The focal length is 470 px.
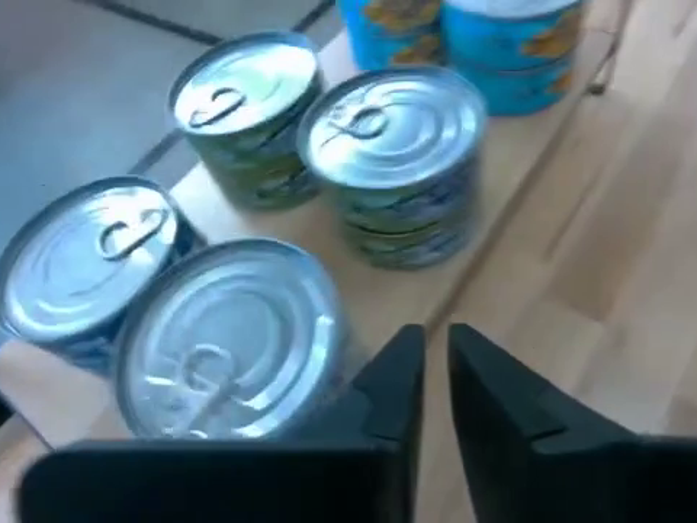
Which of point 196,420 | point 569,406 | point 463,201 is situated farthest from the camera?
point 463,201

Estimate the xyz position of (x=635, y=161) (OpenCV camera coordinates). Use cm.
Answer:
(19.4, -6.7, 29.9)

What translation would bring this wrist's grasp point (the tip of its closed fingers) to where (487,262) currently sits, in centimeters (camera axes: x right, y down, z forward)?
(6.5, -2.0, 17.8)

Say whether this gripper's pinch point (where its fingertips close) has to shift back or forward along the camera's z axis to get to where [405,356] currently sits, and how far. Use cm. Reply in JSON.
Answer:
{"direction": "back", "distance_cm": 2.3}

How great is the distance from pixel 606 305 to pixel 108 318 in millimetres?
245

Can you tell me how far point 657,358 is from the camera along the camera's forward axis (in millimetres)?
230

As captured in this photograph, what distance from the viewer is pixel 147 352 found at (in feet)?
0.586

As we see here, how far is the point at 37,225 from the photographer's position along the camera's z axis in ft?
0.754

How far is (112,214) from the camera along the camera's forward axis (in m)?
0.226

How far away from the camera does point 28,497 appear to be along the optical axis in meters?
0.038

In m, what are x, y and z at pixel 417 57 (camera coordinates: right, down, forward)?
(0.047, -0.137, 0.313)

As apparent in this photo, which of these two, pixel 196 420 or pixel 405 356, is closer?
pixel 405 356

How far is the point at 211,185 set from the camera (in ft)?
1.027

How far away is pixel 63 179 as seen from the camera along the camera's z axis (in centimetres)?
191.6

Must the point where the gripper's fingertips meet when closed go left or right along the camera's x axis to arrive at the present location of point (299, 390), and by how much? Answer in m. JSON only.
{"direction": "left", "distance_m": 0.037}

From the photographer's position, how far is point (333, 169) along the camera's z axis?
207 mm

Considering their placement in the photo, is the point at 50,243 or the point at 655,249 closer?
the point at 50,243

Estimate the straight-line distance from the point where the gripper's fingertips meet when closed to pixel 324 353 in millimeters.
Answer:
61

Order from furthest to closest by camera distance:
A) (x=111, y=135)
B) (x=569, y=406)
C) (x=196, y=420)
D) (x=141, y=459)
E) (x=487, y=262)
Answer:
(x=111, y=135) > (x=487, y=262) > (x=196, y=420) > (x=569, y=406) > (x=141, y=459)

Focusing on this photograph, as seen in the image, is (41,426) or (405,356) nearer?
(405,356)

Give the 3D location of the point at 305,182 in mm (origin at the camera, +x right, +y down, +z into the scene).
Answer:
(-24, -45, 273)

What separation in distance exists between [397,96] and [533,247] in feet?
0.424

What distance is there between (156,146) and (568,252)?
1.910 meters

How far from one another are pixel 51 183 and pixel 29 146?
30.4 cm

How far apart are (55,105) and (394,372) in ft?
8.546

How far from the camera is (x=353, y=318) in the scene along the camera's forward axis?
0.235m

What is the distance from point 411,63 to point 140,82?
220.5 cm
